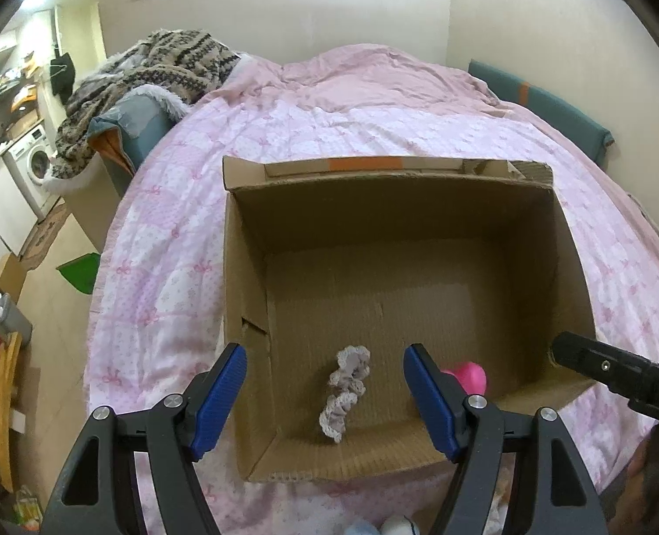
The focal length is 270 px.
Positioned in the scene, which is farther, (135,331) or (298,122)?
(298,122)

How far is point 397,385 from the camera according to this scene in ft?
0.72

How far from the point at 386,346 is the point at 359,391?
0.172 feet

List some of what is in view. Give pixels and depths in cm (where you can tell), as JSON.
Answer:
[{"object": "patterned knit blanket", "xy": [153, 77], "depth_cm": 38.6}, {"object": "pale grey-white scrunchie", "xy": [344, 391], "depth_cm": 18.9}, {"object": "pink patterned quilt", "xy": [162, 248], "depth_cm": 30.0}, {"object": "washing machine", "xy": [37, 165]}]

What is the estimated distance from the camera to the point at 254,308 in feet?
0.66

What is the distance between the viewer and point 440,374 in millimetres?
89

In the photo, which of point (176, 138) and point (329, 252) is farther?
point (176, 138)

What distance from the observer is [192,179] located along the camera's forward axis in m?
0.38

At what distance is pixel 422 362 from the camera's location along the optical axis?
0.323ft

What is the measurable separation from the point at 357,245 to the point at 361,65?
128.4 centimetres

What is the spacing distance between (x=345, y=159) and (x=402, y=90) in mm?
899

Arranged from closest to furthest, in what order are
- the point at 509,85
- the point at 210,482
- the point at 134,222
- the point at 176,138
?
the point at 210,482 → the point at 134,222 → the point at 176,138 → the point at 509,85

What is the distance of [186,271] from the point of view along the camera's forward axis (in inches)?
11.44

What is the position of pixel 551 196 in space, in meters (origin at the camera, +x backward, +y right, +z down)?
(-0.185, 0.210, -0.069)

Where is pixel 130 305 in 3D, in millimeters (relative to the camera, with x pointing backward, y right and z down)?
(-249, -231, 43)

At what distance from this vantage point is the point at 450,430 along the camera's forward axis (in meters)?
0.07

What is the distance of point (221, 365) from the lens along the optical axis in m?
0.09

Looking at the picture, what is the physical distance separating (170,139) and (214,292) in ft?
1.12
